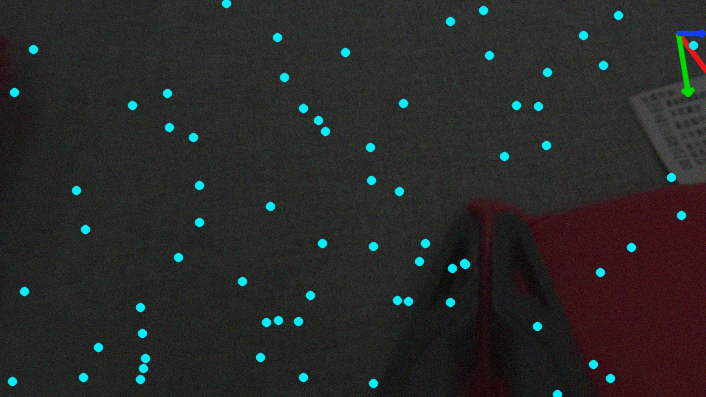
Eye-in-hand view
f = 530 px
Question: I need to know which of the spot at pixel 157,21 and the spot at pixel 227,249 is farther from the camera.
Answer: the spot at pixel 157,21

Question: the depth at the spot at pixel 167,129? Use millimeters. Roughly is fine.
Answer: ~113 mm

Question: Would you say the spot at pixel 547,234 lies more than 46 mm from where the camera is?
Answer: yes

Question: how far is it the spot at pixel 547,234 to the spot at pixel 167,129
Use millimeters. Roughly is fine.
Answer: ~77 mm

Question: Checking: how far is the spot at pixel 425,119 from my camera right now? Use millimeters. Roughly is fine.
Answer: ~109 mm

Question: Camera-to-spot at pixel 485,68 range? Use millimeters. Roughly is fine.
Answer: ~113 mm

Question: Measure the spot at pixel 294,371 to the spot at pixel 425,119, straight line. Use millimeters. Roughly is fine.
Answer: ~53 mm

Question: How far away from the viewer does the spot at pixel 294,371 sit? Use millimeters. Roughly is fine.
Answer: ~92 mm

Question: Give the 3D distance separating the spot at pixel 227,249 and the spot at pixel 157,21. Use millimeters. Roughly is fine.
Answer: ~58 mm

